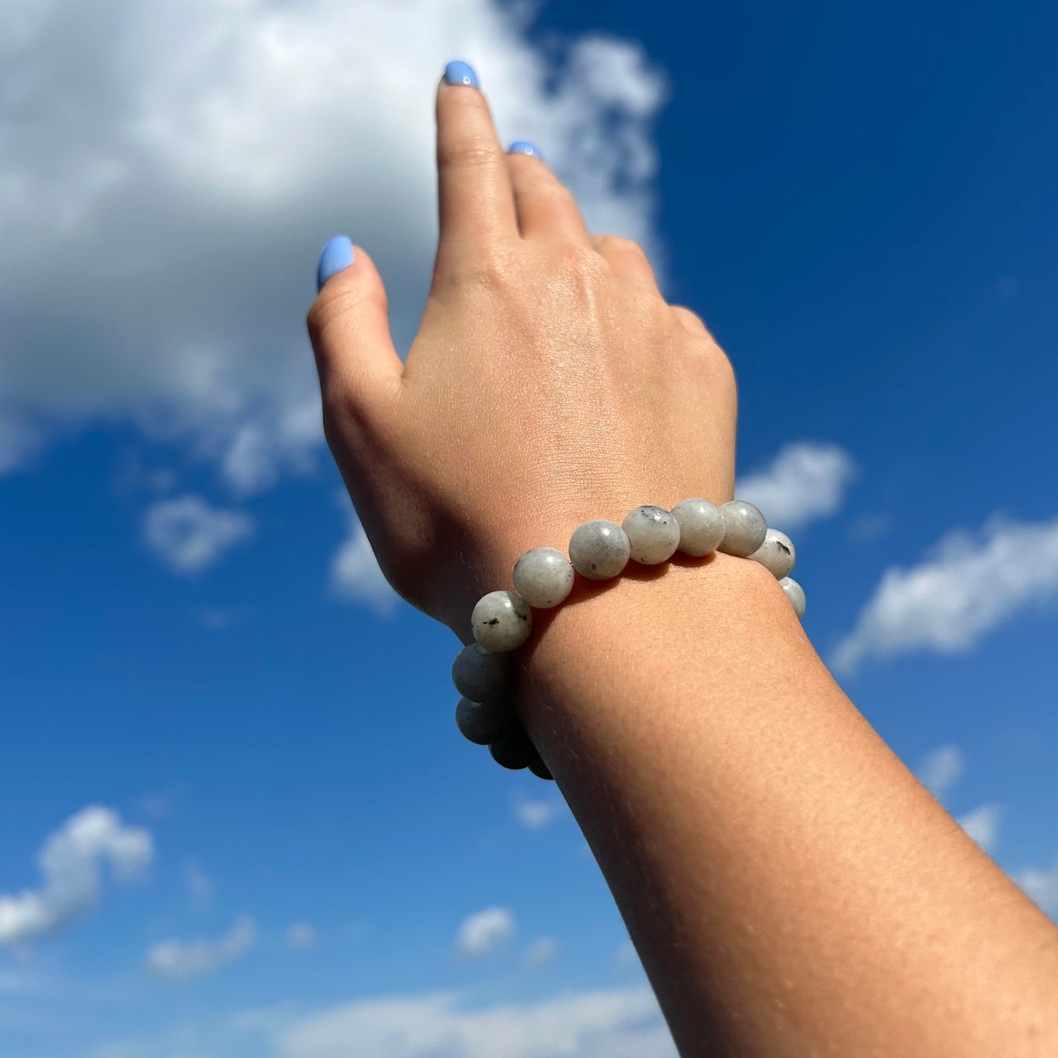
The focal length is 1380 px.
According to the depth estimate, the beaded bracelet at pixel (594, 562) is 239 mm from the camera.
